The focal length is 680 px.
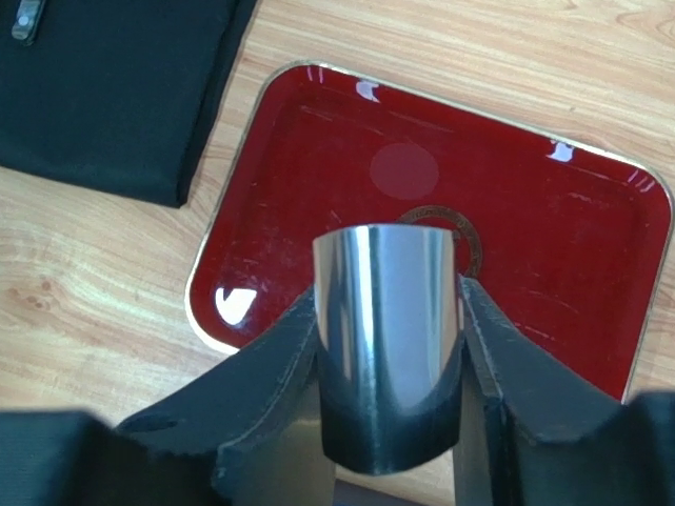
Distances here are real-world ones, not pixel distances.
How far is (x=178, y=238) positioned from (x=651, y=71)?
0.294 meters

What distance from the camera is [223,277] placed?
389mm

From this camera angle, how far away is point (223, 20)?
39.8 cm

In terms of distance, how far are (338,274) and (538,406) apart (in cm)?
4.5

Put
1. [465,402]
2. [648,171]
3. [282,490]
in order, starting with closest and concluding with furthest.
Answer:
1. [282,490]
2. [465,402]
3. [648,171]

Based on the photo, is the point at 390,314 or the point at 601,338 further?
the point at 601,338

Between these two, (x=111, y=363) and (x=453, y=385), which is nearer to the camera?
(x=453, y=385)

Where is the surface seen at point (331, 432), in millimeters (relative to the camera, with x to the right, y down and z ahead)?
(-1, 29, 113)

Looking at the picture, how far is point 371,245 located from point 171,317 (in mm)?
301

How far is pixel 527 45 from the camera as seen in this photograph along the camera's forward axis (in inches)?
15.42

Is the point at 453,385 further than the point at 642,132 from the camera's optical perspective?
No

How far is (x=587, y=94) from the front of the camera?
0.385m

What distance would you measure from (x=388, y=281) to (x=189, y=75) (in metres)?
0.320

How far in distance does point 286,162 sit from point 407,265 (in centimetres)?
29.0

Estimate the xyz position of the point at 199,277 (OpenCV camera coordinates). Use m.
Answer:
(-0.074, 0.013, 0.377)

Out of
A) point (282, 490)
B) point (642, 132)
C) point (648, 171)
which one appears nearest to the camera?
point (282, 490)

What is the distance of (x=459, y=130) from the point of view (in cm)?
38.3

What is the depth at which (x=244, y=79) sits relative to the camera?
15.97 inches

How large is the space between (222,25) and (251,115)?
0.062 meters

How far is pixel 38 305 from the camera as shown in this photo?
0.401 metres

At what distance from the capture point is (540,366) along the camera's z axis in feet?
0.301

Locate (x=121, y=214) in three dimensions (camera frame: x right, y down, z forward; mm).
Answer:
(-123, -23, 403)

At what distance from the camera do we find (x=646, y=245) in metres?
0.364
